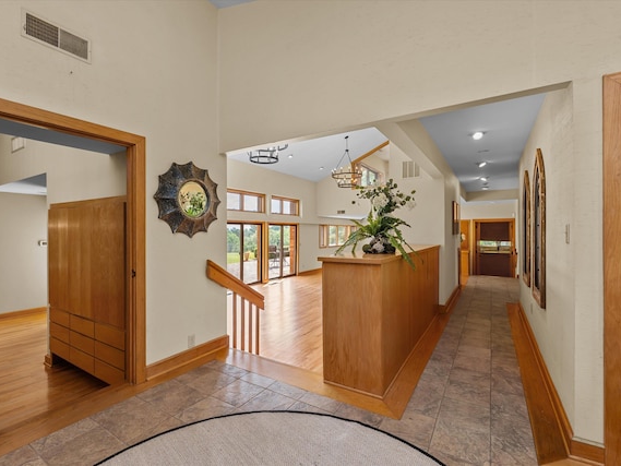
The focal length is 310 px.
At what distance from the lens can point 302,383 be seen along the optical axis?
8.29ft

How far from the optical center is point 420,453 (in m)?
1.72

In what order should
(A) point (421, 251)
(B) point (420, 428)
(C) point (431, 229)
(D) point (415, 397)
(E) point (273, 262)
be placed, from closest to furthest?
(B) point (420, 428)
(D) point (415, 397)
(A) point (421, 251)
(C) point (431, 229)
(E) point (273, 262)

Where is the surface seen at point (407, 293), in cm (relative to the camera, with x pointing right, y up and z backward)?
(97, -60, -306)

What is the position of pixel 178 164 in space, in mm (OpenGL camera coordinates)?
(-1216, 632, -2812)

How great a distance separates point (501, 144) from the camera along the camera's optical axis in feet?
14.8

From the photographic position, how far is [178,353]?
2.79m

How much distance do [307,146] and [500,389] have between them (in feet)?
25.8

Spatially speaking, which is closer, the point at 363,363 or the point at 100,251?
the point at 363,363

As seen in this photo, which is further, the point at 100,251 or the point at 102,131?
the point at 100,251

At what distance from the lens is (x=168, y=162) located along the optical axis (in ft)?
8.99

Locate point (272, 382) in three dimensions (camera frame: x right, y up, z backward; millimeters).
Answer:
(-317, -1239, -2532)

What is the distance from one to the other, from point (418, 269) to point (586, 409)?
6.52ft

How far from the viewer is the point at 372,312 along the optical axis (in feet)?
7.63

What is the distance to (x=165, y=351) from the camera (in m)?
2.69

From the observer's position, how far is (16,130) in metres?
2.38

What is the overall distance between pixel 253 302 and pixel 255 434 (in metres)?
1.67

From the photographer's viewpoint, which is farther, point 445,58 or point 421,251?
point 421,251

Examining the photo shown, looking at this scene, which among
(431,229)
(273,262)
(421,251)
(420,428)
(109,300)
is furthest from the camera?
(273,262)

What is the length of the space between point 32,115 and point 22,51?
1.27 ft

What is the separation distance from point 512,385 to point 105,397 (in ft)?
10.5

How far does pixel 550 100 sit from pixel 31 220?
8.72 m

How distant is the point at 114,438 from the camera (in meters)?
1.86
